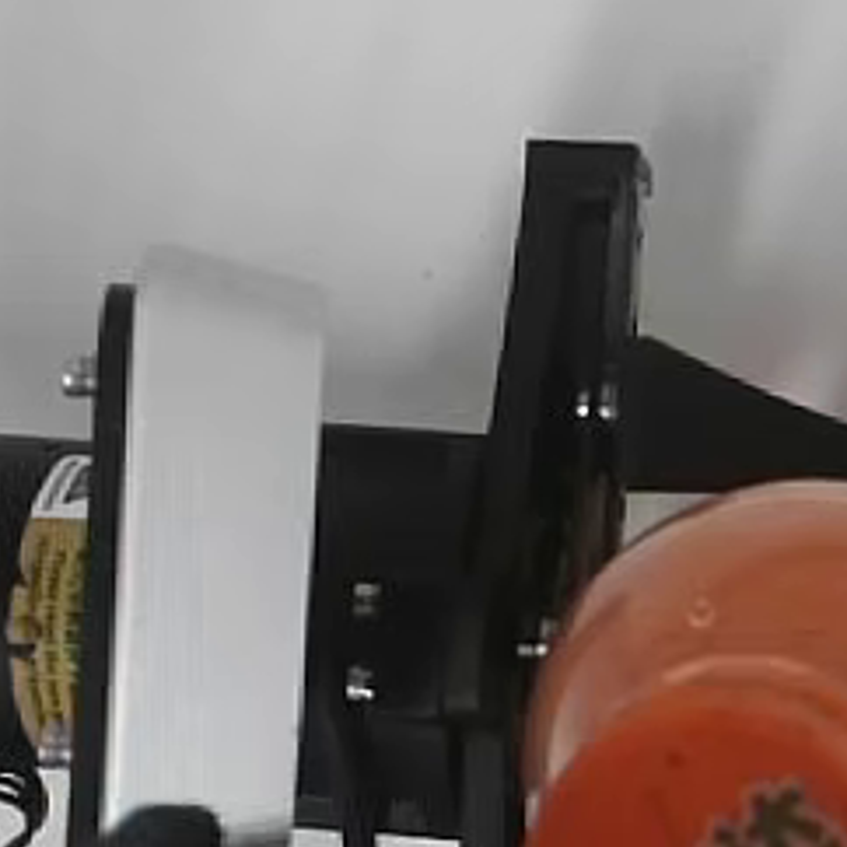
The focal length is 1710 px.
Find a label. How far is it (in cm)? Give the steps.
Pixel: (47, 596)
Edge pixels: (38, 747), (53, 464)
Size in pixels = √((53 − 38)² + (747 − 464)²) = 283 px
Real size ≈ 4.5 cm
Distance from the camera = focal length × real size / size in pixels = 1710 × 4.5 / 283 = 27.2 cm
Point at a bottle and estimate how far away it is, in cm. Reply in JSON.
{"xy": [817, 750], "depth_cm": 12.2}
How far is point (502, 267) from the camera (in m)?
0.372
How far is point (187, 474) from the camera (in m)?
0.198
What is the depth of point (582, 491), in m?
0.268
